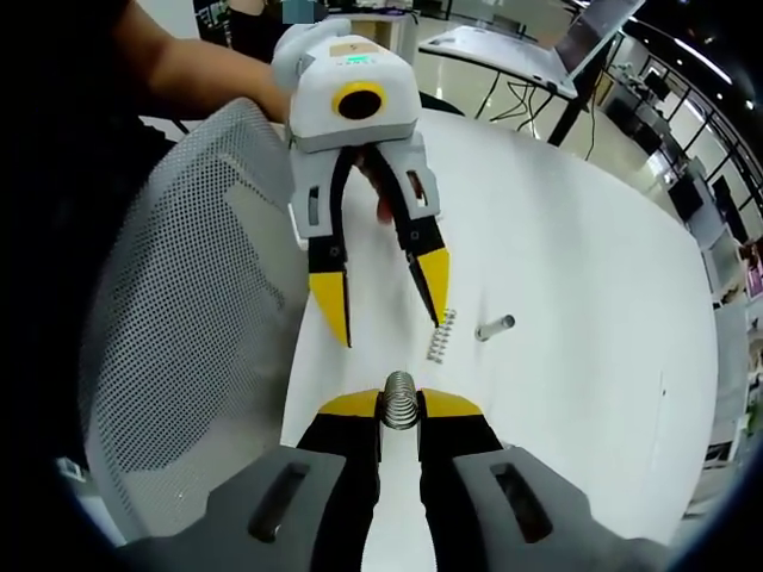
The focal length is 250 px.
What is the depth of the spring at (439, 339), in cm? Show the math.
Physical size ≈ 5.5 cm
Endpoints: (433, 361), (450, 308)
Apparent size = sqrt((450 - 433)^2 + (361 - 308)^2) = 56 px
Distance = focal length * physical size / apparent size = 250 * 5.5 / 56 = 24.6 cm
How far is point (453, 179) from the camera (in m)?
0.321
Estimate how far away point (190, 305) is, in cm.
15.7
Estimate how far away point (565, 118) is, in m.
0.413
